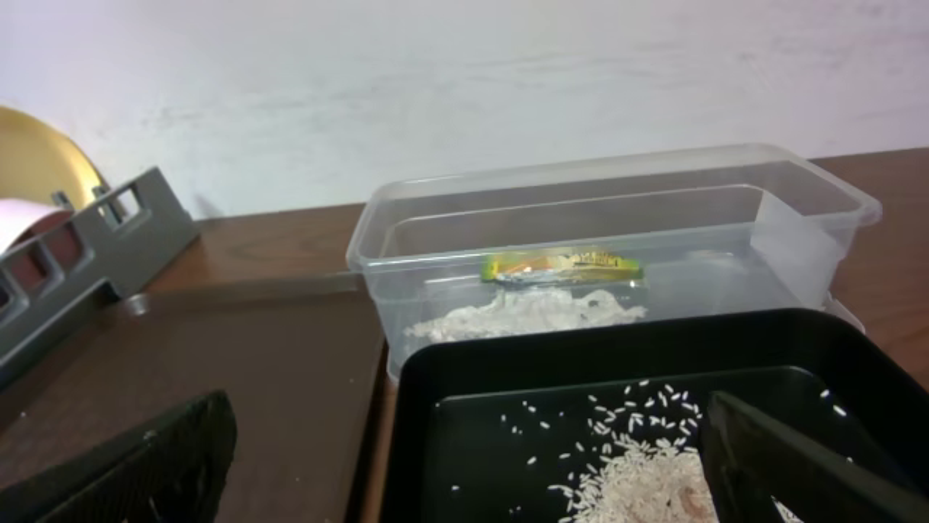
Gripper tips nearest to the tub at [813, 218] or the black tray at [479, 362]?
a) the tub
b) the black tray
b
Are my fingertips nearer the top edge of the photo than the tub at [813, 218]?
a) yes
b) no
b
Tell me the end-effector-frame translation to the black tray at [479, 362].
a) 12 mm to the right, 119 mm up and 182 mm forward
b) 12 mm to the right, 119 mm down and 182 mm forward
b
